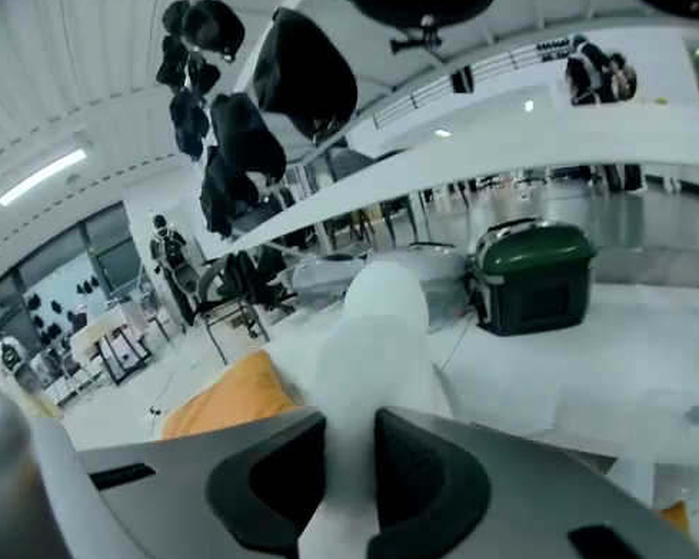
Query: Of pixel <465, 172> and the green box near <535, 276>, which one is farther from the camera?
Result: green box near <535, 276>
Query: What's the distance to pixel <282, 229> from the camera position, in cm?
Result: 56.2
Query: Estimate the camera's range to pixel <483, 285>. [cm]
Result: 50.6
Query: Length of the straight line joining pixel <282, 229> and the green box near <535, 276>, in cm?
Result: 63.6
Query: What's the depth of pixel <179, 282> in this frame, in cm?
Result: 249.1
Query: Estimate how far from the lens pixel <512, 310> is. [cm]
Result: 45.2
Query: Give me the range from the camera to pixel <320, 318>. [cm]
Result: 106.9
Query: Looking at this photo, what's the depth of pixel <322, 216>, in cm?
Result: 43.1
